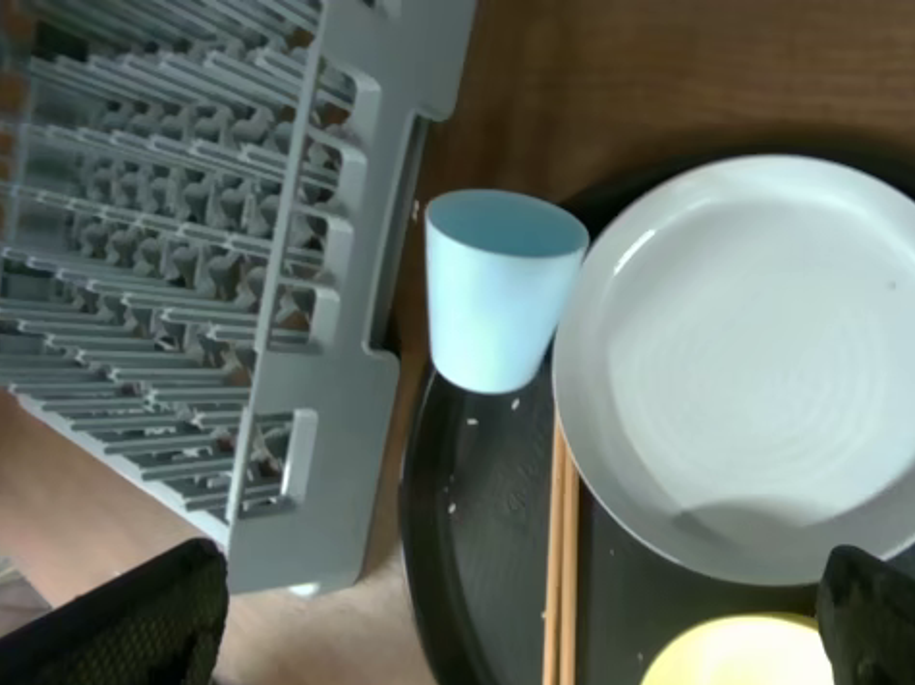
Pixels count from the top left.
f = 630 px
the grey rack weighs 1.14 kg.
The plate near [776, 367], left or right of the fingertips, and how much in mm? About 116 mm right, I think.
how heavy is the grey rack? the grey rack weighs 1.14 kg.
From the fingertips, how far forward (along the gripper axis) is the plate near [776, 367] in mm? Roughly 183 mm ahead of the tips.
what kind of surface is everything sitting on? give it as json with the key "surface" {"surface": "brown wooden surface"}
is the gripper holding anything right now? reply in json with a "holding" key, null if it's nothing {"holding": null}
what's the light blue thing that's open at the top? it's a light blue cup.
